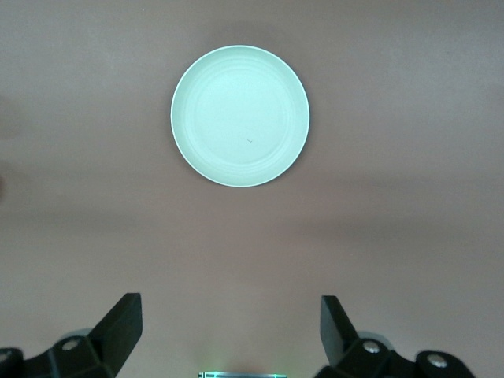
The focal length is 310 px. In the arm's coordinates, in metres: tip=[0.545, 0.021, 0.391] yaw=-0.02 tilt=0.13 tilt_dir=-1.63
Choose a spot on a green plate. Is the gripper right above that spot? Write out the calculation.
Green plate: pixel (240, 110)
Where the gripper would land: (246, 171)
Gap right in the picture ≈ -0.007 m
Gap up in the picture ≈ 0.103 m
Picture right, in the arm's axes = (cos(yaw), sin(yaw)) = (cos(-0.02), sin(-0.02)) = (1.000, -0.020)
Picture up, in the arm's axes = (-sin(yaw), cos(yaw)) = (0.020, 1.000)
Move = gap right × picture right + gap up × picture up = -0.007 × (1.000, -0.020) + 0.103 × (0.020, 1.000) = (-0.005, 0.103) m
Target = tip + move = (0.545, 0.021) + (-0.005, 0.103) = (0.540, 0.124) m
Length of the move = √((-0.005)² + 0.103²) = 0.103 m
Lined up (within 0.02 m)? 0.103 ≥ 0.02, so no
